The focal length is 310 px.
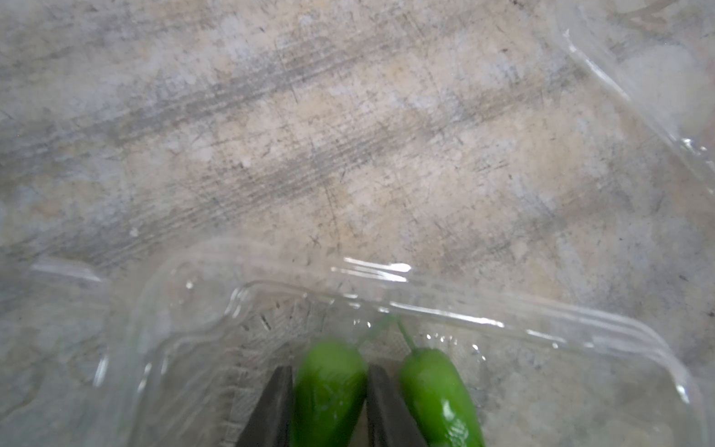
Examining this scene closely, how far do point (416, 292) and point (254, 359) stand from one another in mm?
65

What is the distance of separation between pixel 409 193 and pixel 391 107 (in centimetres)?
3.5

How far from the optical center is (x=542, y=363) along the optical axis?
5.32 inches

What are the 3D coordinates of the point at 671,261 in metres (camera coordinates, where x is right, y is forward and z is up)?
(0.145, 0.157, -0.016)

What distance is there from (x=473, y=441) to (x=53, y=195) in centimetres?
15.5

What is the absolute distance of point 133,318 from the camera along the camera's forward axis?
0.099 metres

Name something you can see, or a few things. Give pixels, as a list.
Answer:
- open clear container (562,324)

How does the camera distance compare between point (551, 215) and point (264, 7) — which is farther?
point (551, 215)

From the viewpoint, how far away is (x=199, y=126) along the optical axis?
0.362 ft

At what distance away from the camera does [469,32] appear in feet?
0.470

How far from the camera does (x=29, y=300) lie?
9.2 centimetres

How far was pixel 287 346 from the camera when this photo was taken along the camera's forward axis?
0.111m

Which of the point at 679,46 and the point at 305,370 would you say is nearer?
the point at 305,370

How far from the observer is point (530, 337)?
0.443ft

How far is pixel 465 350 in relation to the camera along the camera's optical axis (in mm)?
127

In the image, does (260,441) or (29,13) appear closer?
(260,441)

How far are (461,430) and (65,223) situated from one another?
143mm

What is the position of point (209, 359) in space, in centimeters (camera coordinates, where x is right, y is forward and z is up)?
(-5.2, 10.4, -4.4)
